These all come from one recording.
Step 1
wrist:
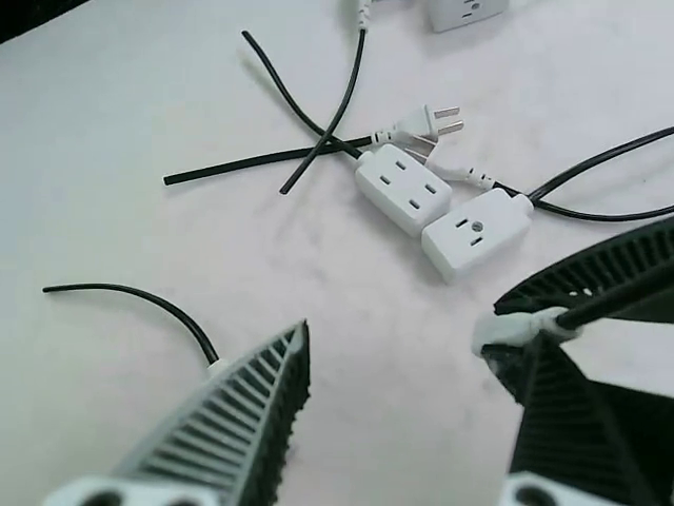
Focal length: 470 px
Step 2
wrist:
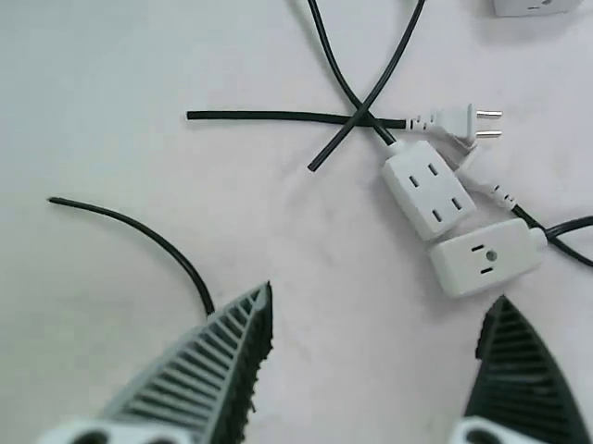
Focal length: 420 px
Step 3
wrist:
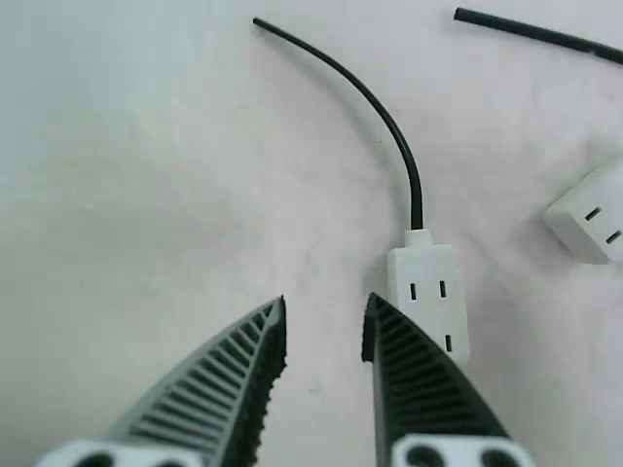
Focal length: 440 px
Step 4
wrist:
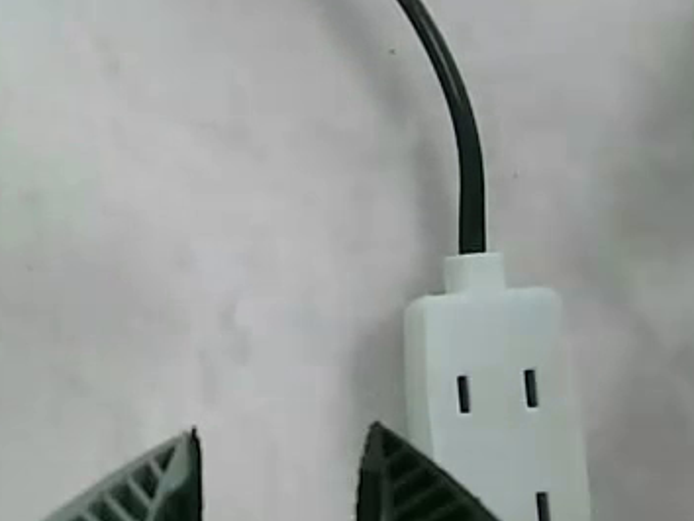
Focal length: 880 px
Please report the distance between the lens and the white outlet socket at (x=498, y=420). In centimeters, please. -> ~16.0 cm
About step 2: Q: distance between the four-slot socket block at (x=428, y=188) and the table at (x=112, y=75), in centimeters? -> ~20.5 cm
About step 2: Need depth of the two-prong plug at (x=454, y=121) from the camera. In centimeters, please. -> ~23.4 cm
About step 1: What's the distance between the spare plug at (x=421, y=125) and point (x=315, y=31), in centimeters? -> ~10.9 cm
